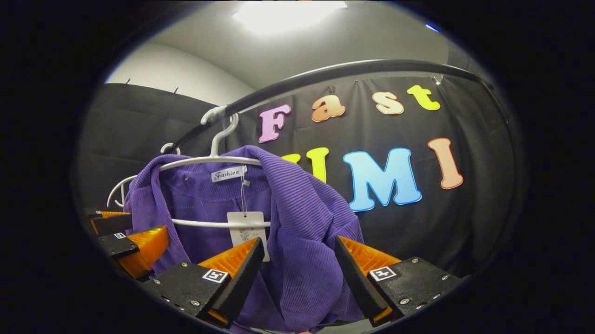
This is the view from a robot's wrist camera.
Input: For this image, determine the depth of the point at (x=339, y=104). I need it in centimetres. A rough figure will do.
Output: 83
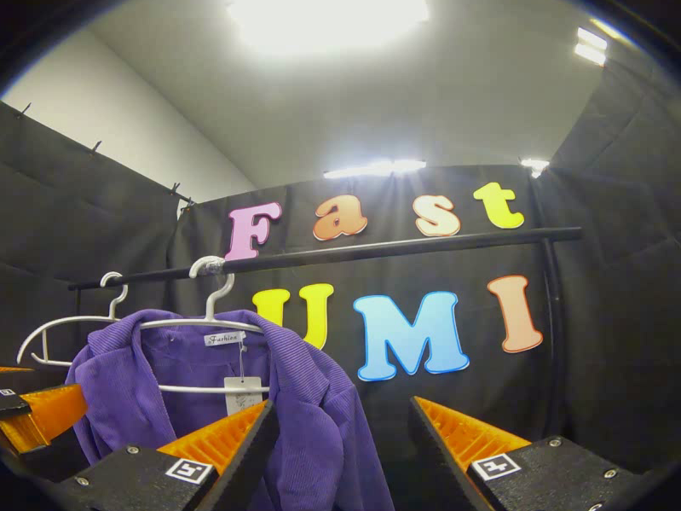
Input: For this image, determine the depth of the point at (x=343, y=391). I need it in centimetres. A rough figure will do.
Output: 33
